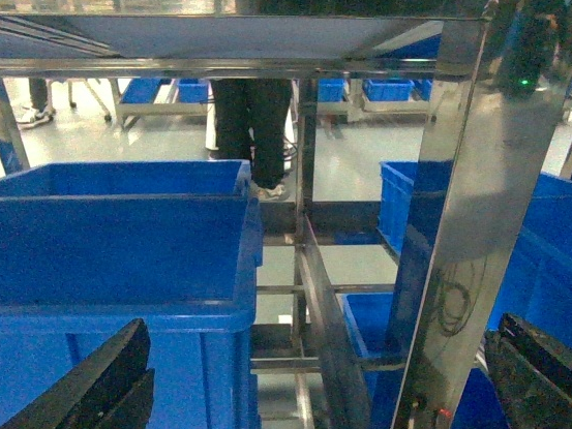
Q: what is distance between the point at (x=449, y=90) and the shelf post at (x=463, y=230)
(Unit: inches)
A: 2.4 inches
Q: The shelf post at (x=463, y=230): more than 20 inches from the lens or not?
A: no
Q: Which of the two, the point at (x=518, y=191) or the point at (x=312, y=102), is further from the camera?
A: the point at (x=312, y=102)
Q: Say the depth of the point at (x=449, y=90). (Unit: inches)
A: 6.7 inches
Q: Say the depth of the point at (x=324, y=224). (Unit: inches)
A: 40.8 inches
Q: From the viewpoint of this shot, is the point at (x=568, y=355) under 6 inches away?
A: yes
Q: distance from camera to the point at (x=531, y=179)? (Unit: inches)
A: 6.8 inches
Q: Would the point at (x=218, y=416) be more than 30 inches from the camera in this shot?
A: no
